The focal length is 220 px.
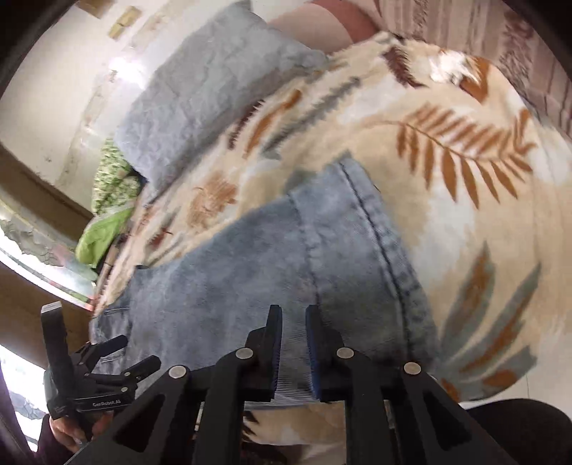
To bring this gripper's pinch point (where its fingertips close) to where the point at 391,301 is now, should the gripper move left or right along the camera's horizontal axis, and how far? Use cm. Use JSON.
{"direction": "right", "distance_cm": 5.8}

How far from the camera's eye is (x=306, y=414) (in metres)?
0.13

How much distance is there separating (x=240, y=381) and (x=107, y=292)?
0.83 m

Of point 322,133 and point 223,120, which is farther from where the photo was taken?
point 223,120

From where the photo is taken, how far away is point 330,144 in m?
0.22

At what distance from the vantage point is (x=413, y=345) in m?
0.10

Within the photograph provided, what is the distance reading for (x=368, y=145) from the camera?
181mm

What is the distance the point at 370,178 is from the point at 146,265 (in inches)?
17.32

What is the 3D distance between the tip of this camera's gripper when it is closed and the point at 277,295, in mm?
36

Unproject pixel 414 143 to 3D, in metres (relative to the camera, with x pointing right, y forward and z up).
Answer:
(0.107, 0.149, 0.093)

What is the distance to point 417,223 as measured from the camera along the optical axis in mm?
125

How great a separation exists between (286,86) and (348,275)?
0.48 metres

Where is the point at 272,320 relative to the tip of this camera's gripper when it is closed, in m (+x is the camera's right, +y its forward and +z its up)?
(-0.009, -0.025, 0.003)

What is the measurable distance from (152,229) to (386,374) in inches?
22.95

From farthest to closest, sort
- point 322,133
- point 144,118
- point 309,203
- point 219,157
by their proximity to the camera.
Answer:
point 144,118, point 219,157, point 322,133, point 309,203

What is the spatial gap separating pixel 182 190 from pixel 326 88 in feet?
1.26

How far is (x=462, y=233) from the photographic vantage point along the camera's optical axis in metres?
0.10

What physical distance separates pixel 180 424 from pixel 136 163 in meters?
0.74

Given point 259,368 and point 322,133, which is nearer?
point 259,368

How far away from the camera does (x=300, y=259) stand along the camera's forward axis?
163mm

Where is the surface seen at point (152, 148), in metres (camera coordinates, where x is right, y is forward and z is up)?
(-0.390, 0.485, 0.295)

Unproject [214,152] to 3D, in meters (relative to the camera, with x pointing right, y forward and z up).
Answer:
(-0.171, 0.441, 0.226)

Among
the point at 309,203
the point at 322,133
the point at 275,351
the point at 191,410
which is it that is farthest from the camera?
the point at 322,133

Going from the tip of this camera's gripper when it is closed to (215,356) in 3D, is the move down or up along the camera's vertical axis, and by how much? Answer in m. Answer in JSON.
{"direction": "down", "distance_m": 0.053}

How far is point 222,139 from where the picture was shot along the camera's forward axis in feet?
1.47

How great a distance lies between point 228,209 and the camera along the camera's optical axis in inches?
10.87
